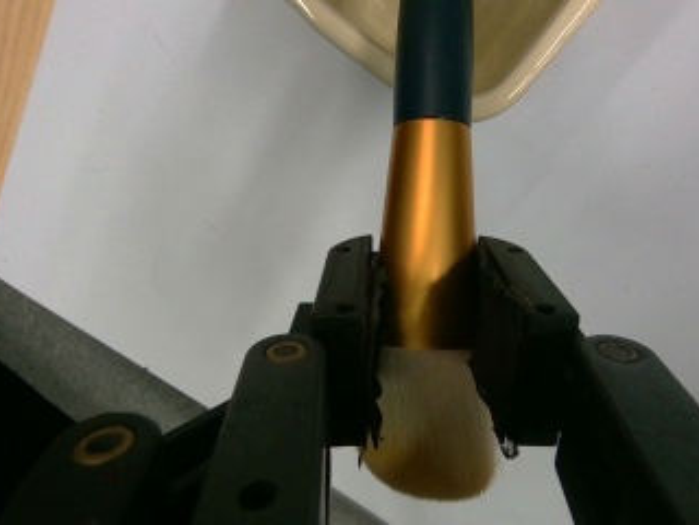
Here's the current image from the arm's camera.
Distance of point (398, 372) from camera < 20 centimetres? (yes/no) Yes.
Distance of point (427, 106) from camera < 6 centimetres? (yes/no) No.
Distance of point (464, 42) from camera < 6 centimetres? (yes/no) No.
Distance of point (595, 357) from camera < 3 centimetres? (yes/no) No.
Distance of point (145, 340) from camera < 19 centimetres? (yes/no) No.
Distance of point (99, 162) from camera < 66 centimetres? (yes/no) Yes.
